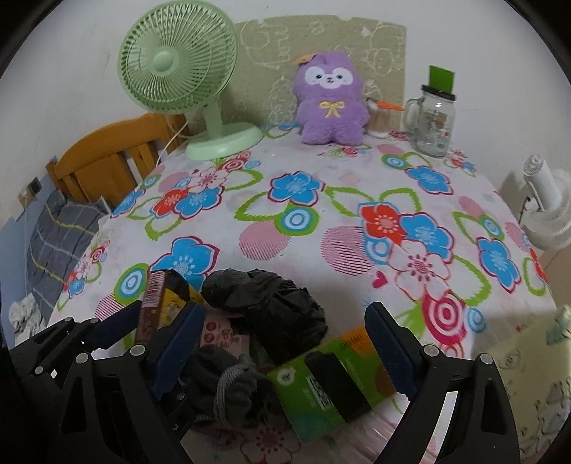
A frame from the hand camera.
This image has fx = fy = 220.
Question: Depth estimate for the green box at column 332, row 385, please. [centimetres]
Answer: 10.5cm

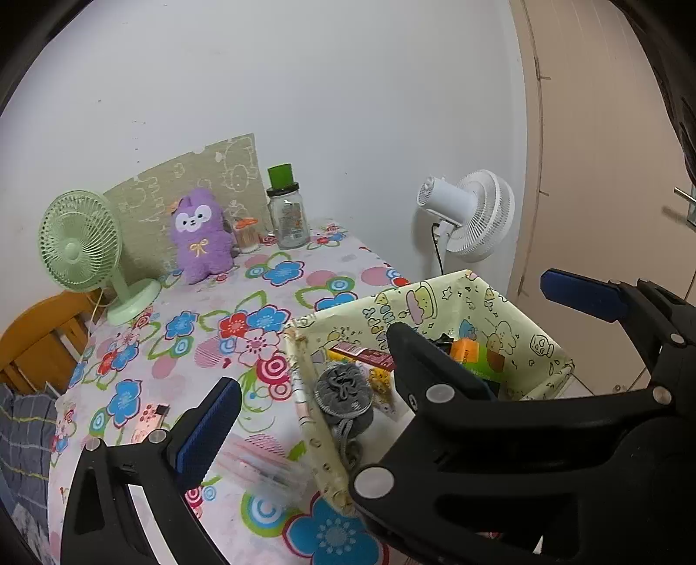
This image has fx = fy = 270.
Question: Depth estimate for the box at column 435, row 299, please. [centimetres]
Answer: 25.7cm

